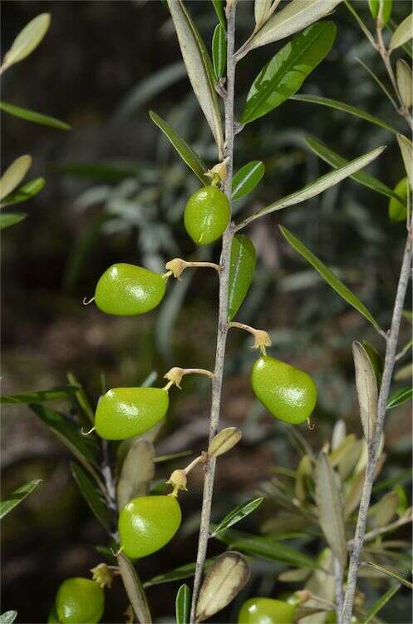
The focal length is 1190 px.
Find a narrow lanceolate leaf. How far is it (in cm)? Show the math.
Position in the image: (318, 185)
Opposite edges: (242, 224), (383, 149)
Apparent size = √((383 − 242)² + (224 − 149)²) = 160 px
True size ≈ 2.7 cm
Distance = focal length × true size / apparent size = 1190 × 2.7 / 160 = 20.1 cm
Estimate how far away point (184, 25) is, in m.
0.199
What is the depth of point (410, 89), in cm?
23.0
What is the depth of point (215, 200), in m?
0.189
